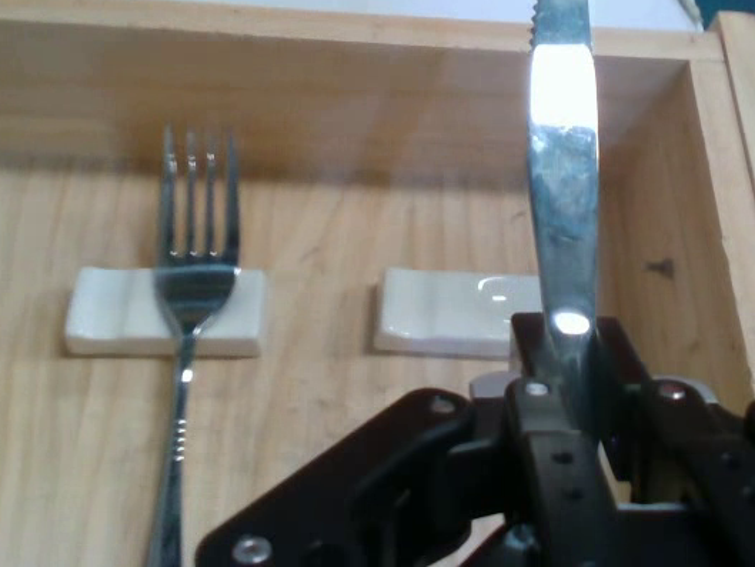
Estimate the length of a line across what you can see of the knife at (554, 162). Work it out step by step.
Real span: about 1.5 cm
Opposite edges: (528, 163), (597, 161)
Apparent span = sqrt((597 - 528)^2 + (163 - 161)^2) = 69 px
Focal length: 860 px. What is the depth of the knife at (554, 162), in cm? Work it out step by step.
Distance = focal length * real span / apparent span = 860 * 1.5 / 69 = 18.7 cm
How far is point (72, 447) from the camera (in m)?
0.328
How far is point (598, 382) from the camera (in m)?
0.164
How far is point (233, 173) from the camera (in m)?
0.364
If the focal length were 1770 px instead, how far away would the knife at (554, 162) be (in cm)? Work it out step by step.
Distance = focal length * real span / apparent span = 1770 * 1.5 / 69 = 38.5 cm
